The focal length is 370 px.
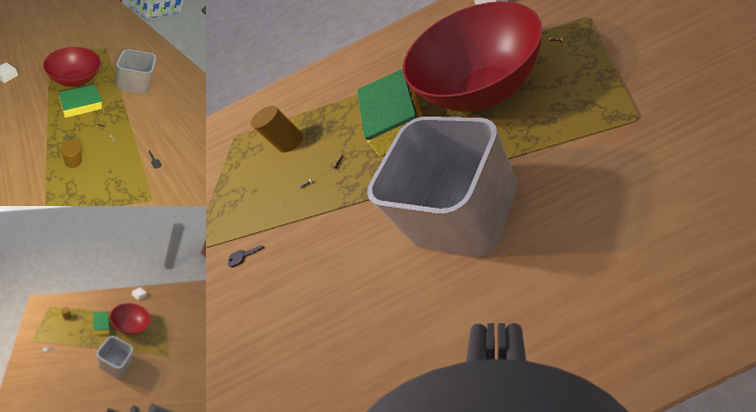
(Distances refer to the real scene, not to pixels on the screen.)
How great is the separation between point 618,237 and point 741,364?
0.430ft

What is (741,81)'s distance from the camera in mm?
375

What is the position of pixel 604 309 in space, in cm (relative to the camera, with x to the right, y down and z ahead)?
(10.2, 8.5, 28.9)

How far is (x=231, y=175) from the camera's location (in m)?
0.568

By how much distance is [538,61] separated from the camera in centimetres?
49.5

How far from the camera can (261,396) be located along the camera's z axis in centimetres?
34.8

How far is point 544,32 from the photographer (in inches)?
20.74

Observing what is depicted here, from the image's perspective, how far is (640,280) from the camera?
0.293 meters

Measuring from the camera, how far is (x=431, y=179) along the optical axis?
420 mm

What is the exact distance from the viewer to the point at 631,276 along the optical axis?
0.976ft

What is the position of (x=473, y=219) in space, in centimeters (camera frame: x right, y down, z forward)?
(-0.5, 1.2, 31.0)

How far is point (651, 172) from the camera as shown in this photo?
348mm

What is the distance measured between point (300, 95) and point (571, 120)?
0.461 metres

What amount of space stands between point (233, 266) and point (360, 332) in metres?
0.212

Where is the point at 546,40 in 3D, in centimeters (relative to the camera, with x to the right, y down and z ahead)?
(9.2, -22.3, 51.5)

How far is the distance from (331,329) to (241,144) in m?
0.395

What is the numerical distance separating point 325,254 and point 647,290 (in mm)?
338
